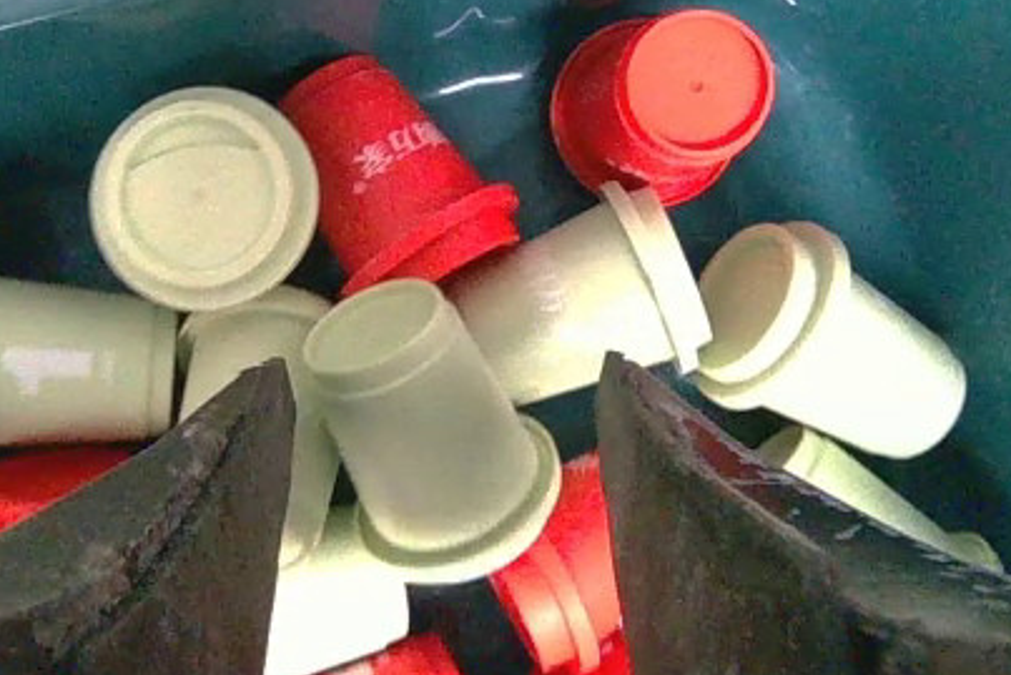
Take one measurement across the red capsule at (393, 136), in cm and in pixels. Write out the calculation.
True span ≈ 4.2 cm
Endpoints: (366, 55), (440, 279)
Span in pixels = √((440 - 366)² + (279 - 55)²) = 236 px
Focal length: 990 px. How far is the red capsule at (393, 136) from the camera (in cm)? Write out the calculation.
Depth = focal length × true span / span in pixels = 990 × 4.2 / 236 = 17.6 cm
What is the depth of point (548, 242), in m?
0.171
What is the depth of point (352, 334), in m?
0.152
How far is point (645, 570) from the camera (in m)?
0.113
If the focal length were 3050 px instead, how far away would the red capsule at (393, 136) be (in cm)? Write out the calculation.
Depth = focal length × true span / span in pixels = 3050 × 4.2 / 236 = 54.3 cm
